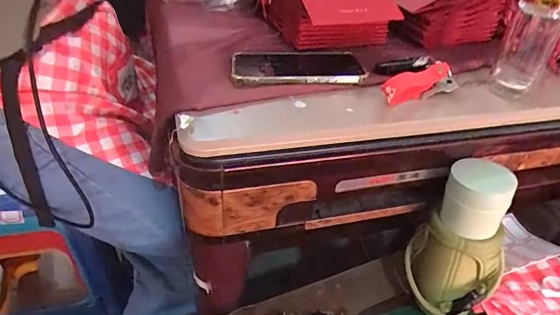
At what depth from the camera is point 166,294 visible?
0.706 metres

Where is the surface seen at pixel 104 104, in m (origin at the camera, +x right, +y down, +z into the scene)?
(-0.272, -0.082, 0.644)

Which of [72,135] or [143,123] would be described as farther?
[143,123]

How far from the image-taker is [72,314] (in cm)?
81.4

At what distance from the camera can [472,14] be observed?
1.919ft

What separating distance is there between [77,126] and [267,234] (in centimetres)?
32.6

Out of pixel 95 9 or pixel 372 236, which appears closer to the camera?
pixel 372 236

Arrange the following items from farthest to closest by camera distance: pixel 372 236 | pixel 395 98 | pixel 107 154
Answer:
pixel 107 154 → pixel 372 236 → pixel 395 98

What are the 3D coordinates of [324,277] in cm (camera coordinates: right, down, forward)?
(6.5, 17.6, 59.6)

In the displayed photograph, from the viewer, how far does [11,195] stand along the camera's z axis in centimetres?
61.8

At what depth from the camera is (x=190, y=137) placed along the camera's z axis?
0.396 m

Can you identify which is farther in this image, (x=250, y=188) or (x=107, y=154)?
(x=107, y=154)

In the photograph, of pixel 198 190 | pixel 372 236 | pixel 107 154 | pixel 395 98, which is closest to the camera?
pixel 198 190

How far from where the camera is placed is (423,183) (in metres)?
0.484

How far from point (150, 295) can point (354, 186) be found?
455mm

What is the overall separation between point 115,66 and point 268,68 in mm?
270

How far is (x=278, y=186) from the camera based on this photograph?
0.425 metres

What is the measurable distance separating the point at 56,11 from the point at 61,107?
138 millimetres

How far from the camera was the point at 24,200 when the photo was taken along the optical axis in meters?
0.629

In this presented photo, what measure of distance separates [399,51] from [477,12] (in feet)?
0.405

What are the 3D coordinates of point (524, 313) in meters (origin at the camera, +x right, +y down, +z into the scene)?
(0.324, 0.207, 0.533)

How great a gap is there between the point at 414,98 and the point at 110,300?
71.8cm

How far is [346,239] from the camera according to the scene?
0.561 m
